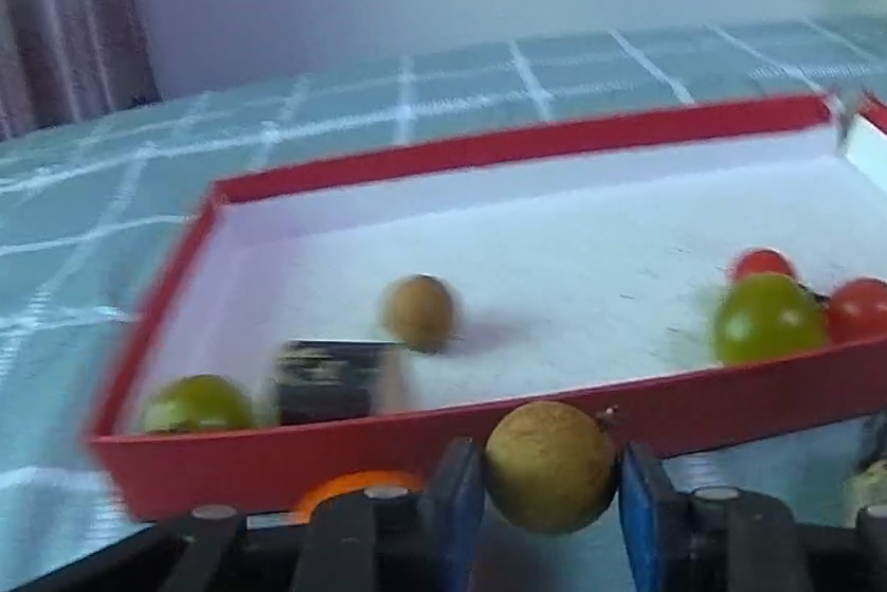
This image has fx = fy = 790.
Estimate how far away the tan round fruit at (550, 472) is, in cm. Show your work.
Physical span ≈ 2.6 cm
Edge pixels: (550, 400), (550, 535)
Span in pixels = 535 - 400 = 135 px
Distance = focal length · physical span / span in pixels = 790 · 2.6 / 135 = 15.2 cm
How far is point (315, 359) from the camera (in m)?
0.21
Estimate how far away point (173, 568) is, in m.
0.08
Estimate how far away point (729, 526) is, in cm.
9.6
